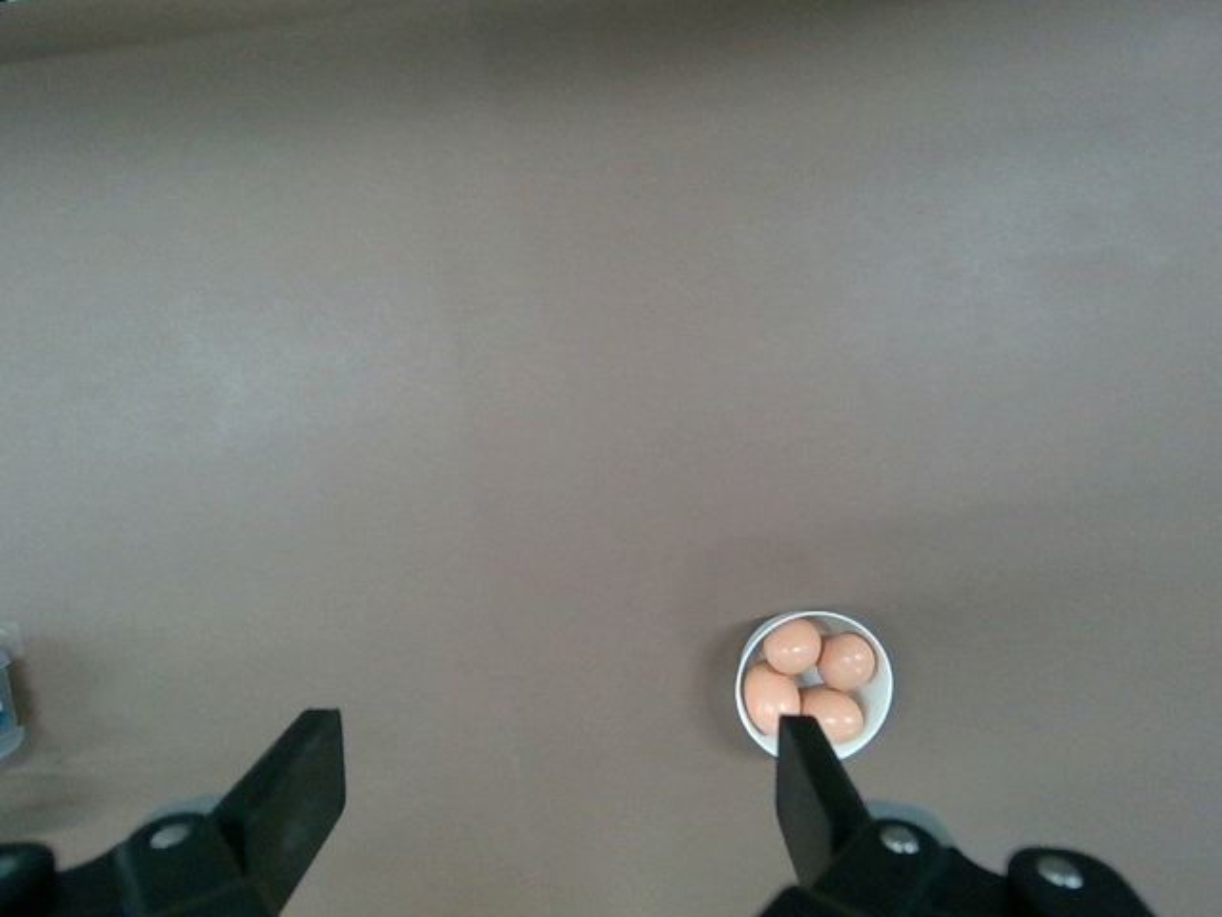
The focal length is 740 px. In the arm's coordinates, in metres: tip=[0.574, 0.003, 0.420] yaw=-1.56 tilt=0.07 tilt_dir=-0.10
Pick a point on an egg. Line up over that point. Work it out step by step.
Egg: pixel (791, 648)
Going straight down, the gripper lands at: (593, 514)
Offset right in the image ≈ 0.144 m
Offset up in the image ≈ -0.096 m
Image right, in the arm's axes = (cos(yaw), sin(yaw)) = (cos(-1.56), sin(-1.56)) = (0.011, -1.000)
Image up, in the arm's axes = (-sin(yaw), cos(yaw)) = (1.000, 0.011)
Move = offset right × image right + offset up × image up = 0.144 × (0.011, -1.000) + (-0.096) × (1.000, 0.011) = (-0.094, -0.145) m
Goal = tip + move = (0.574, 0.003) + (-0.094, -0.145) = (0.480, -0.142) m
Distance to move = √((-0.094)² + (-0.145)²) = 0.173 m
Already lined up (within 0.02 m)? 0.173 ≥ 0.02, so no
